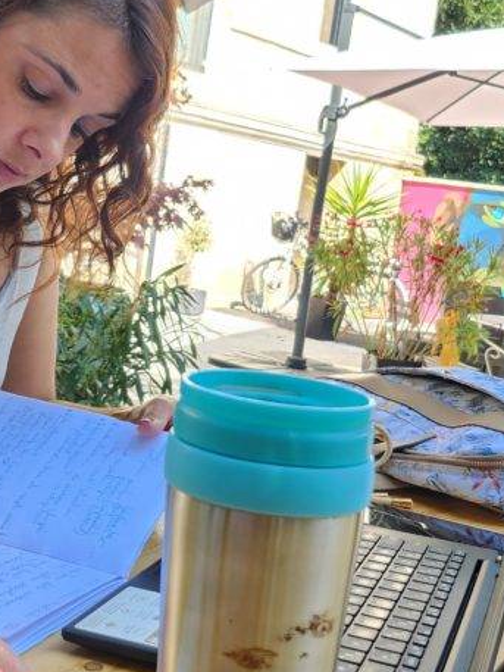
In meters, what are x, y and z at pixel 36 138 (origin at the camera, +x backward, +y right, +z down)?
(-1.56, -0.31, -0.28)

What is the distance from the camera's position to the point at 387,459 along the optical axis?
1.58 meters

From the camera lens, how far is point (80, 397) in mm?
4363

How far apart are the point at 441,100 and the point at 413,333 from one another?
2.78m

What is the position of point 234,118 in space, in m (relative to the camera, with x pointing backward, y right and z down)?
(-12.15, -0.19, -2.40)

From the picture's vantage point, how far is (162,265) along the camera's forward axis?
11139mm

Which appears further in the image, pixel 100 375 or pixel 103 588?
pixel 100 375

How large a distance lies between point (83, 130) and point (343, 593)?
1242 mm

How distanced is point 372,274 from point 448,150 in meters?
16.9

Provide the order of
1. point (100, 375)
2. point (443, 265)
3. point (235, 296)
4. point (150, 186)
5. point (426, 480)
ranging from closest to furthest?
point (426, 480)
point (150, 186)
point (100, 375)
point (443, 265)
point (235, 296)

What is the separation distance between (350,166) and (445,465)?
45.2ft

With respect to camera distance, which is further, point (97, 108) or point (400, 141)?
point (400, 141)

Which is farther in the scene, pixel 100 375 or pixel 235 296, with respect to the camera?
pixel 235 296

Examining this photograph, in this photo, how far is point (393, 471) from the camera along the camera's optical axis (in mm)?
1593

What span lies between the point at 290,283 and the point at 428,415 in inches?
415

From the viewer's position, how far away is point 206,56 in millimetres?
11644

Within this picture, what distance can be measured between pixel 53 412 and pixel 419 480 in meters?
0.54

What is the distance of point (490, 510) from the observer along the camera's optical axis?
154cm

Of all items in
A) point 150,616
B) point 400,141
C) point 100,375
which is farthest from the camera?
point 400,141

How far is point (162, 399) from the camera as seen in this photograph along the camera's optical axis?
142 centimetres

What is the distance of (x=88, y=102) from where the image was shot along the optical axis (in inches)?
62.6

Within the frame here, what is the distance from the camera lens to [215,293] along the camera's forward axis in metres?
12.2

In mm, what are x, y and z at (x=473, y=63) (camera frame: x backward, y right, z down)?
(-5948, 1194, -1464)
